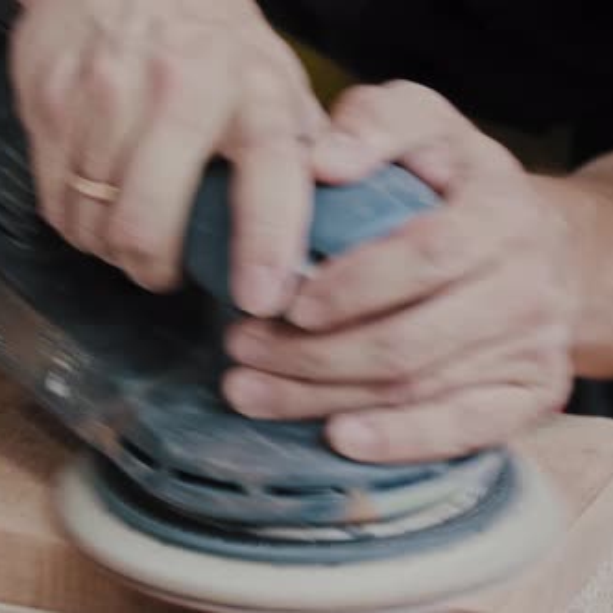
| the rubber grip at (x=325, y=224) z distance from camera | 62.6 centimeters |
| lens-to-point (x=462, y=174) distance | 66.2 centimeters |
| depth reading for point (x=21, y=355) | 72.7 centimeters |
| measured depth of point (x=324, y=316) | 63.7 centimeters |
